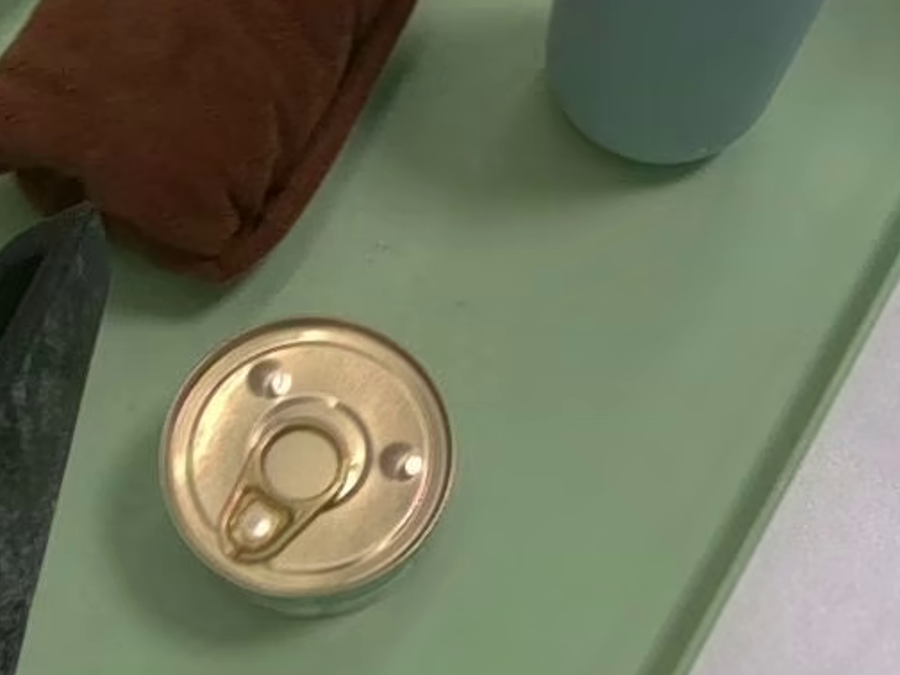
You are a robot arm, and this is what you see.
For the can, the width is 0.065 m.
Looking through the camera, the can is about 0.261 m away.
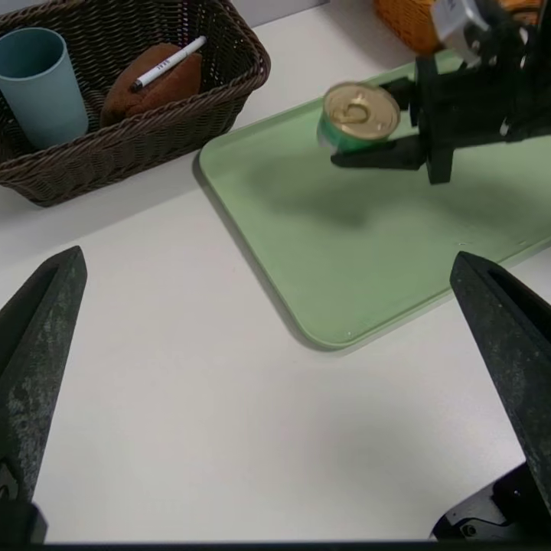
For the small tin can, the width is 0.067 m.
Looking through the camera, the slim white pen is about 0.466 m away.
